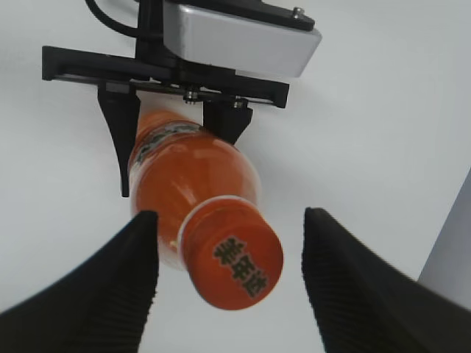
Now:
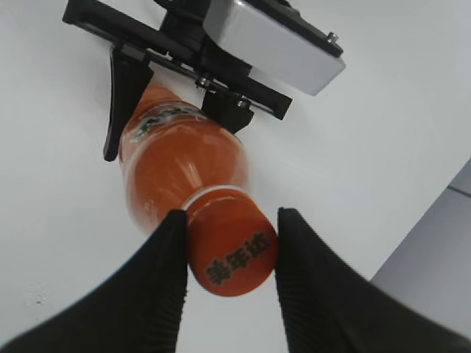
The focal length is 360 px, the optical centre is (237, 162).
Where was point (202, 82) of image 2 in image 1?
[189, 96]
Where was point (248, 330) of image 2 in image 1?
hidden
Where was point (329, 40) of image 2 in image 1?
[295, 16]
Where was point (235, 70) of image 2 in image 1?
[217, 74]
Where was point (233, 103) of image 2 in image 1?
[229, 106]
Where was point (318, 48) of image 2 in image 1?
[285, 28]
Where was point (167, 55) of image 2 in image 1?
[151, 80]
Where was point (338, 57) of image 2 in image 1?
[311, 30]
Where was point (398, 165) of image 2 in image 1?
[430, 117]
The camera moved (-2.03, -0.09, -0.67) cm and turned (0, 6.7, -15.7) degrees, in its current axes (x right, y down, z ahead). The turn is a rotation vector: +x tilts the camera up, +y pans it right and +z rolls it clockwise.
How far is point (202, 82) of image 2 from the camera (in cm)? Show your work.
Match in image 1: (189, 96)
Lens distortion: small
Corrected for the turn = (189, 96) rotated by (0, -6.7, 15.7) degrees = (166, 78)
Parallax in x = 166 - 202 = -36 px
Pixels from centre = 166 - 237 = -71 px
Depth = (focal length * move right - pixels from centre * move ahead) / parallax = (360 * (-2.03) - (-71) * (-0.67)) / (-36) = (-730.8 - 47.57) / (-36) = -778.37 / (-36) = 21.6 cm
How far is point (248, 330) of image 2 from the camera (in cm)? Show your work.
Match in image 1: hidden, so can't triangulate
Estimated depth ~ 42.4 cm
